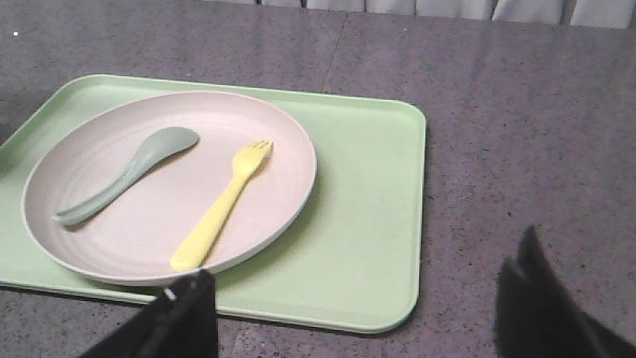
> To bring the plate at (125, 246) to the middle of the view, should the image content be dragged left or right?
Right
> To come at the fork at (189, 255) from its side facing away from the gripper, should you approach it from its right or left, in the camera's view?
Left
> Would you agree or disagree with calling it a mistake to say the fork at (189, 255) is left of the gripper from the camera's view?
Disagree
